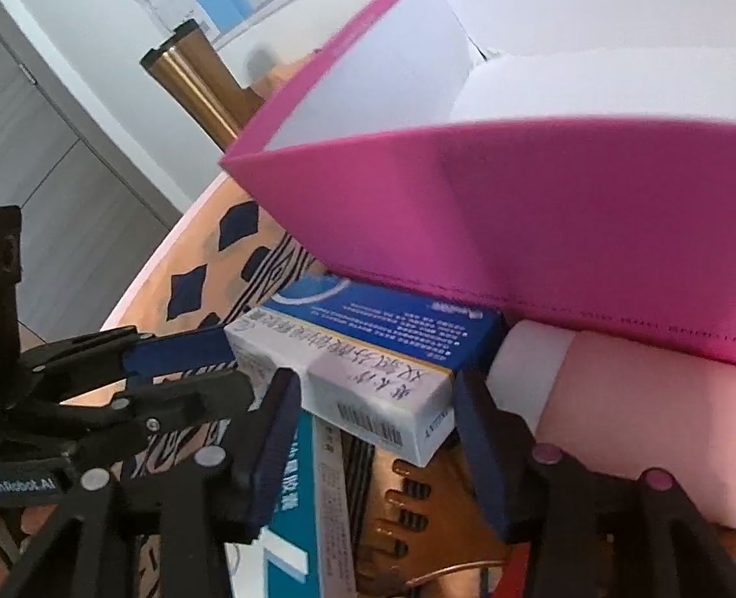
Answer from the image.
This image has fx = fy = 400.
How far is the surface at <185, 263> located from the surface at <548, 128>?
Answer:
38 centimetres
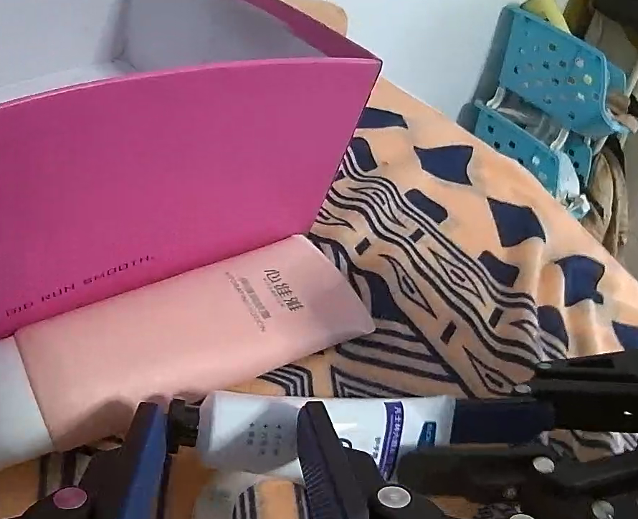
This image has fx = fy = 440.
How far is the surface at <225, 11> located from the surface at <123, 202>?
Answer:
15 centimetres
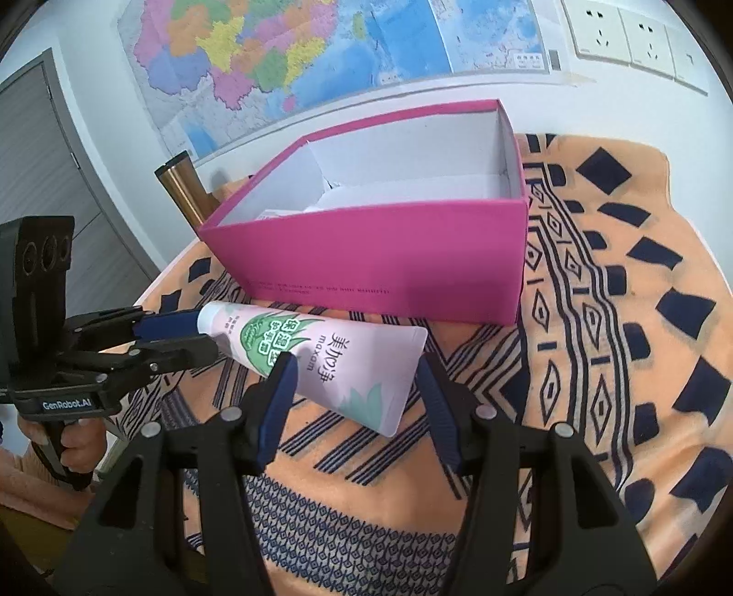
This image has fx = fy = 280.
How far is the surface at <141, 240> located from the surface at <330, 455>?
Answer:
146 centimetres
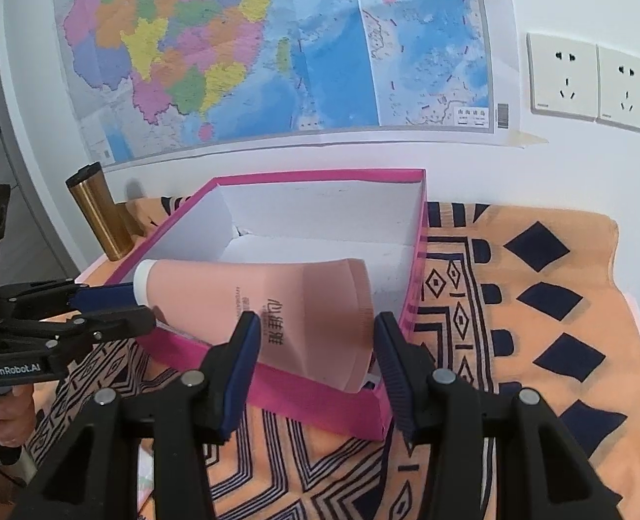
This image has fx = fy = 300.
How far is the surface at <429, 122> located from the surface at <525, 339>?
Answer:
24 centimetres
